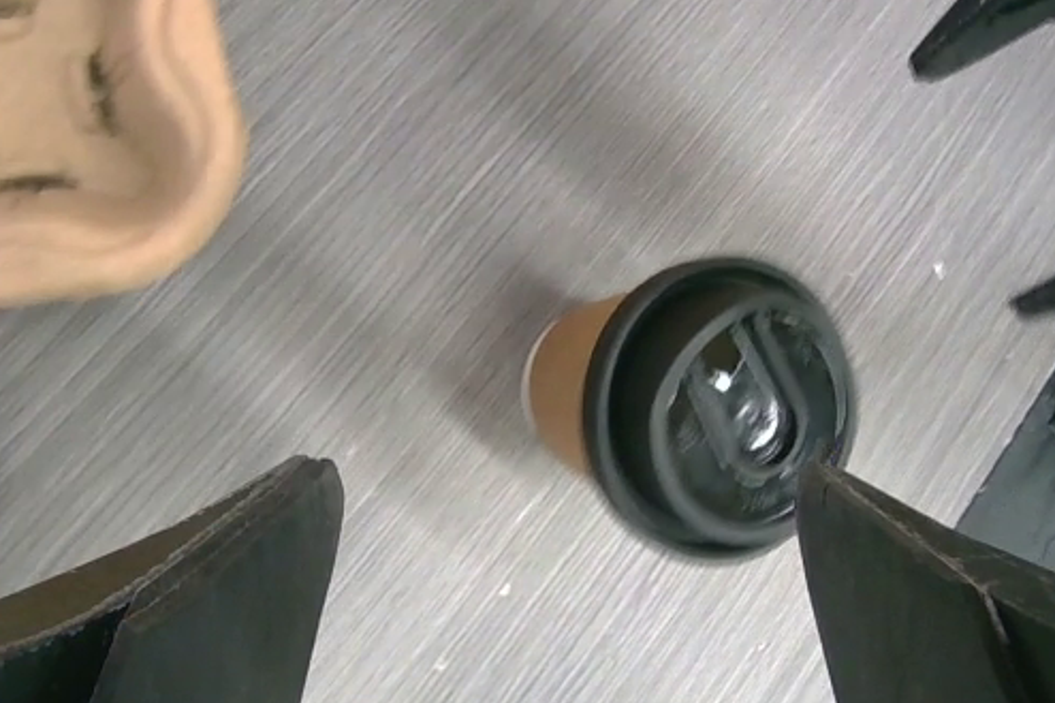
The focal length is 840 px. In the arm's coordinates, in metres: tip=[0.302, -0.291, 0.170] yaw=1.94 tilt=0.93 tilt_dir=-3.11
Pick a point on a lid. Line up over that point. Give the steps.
Lid: at (722, 368)
Going straight down, the gripper lands at: (389, 419)
Error right in the picture ≈ 0.067 m
Error up in the picture ≈ 0.019 m
Picture right, in the arm's axes = (cos(yaw), sin(yaw)) = (cos(1.94), sin(1.94)) = (-0.361, 0.933)
Picture up, in the arm's axes = (-sin(yaw), cos(yaw)) = (-0.933, -0.361)
Move = error right × picture right + error up × picture up = 0.067 × (-0.361, 0.933) + 0.019 × (-0.933, -0.361) = (-0.042, 0.056) m
Target = tip + move = (0.302, -0.291) + (-0.042, 0.056) = (0.260, -0.235) m
Length of the move = √((-0.042)² + 0.056²) = 0.070 m
Lined up before moving (within 0.02 m)? 0.070 ≥ 0.02, so no
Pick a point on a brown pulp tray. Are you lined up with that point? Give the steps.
Brown pulp tray: at (73, 133)
Going straight down, the gripper lands at: (389, 419)
Error right in the picture ≈ -0.091 m
Error up in the picture ≈ 0.083 m
Picture right, in the arm's axes = (cos(yaw), sin(yaw)) = (cos(1.94), sin(1.94)) = (-0.361, 0.933)
Picture up, in the arm's axes = (-sin(yaw), cos(yaw)) = (-0.933, -0.361)
Move = error right × picture right + error up × picture up = -0.091 × (-0.361, 0.933) + 0.083 × (-0.933, -0.361) = (-0.045, -0.115) m
Target = tip + move = (0.302, -0.291) + (-0.045, -0.115) = (0.257, -0.406) m
Length of the move = √((-0.045)² + (-0.115)²) = 0.123 m
Lined up (within 0.02 m)? 0.123 ≥ 0.02, so no
